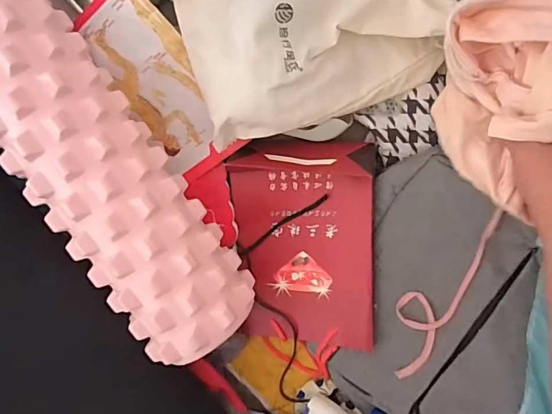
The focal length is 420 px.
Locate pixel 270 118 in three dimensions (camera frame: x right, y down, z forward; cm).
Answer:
(-0.5, -8.4, 39.7)

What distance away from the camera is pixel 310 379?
1.677ft

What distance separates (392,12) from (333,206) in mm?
204

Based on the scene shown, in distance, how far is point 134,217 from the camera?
0.378 meters

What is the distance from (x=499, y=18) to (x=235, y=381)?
18.70 inches

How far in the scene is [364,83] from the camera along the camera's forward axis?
418 millimetres

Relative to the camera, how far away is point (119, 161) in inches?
14.73

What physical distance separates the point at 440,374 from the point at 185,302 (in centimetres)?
26.4

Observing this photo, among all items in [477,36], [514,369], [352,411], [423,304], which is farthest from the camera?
[352,411]

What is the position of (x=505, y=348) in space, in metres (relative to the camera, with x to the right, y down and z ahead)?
(0.215, 0.132, 0.396)

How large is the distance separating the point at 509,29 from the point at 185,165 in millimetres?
346

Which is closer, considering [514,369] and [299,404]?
[514,369]

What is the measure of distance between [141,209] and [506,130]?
1.057ft

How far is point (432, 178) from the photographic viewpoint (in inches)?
16.62

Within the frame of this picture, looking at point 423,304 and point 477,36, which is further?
point 423,304

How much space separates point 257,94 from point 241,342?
0.923 ft

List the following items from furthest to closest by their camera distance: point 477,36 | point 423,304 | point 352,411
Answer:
1. point 352,411
2. point 423,304
3. point 477,36

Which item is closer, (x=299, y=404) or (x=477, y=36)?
(x=477, y=36)

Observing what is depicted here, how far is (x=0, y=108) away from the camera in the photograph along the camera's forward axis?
36.2cm

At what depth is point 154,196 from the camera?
38.9 centimetres

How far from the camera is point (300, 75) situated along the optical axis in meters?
0.391

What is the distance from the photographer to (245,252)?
490 mm

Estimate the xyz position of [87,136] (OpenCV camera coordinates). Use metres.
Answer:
(-0.160, -0.061, 0.367)
